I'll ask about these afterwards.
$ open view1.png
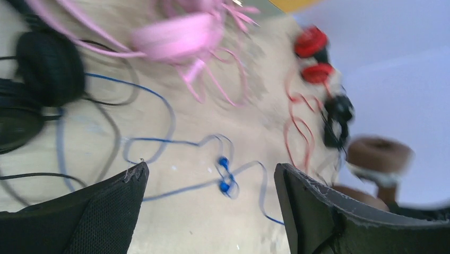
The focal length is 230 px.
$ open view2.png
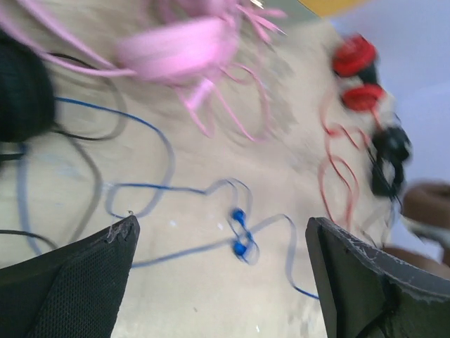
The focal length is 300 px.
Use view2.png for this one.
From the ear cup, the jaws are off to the right as seen in the photo.
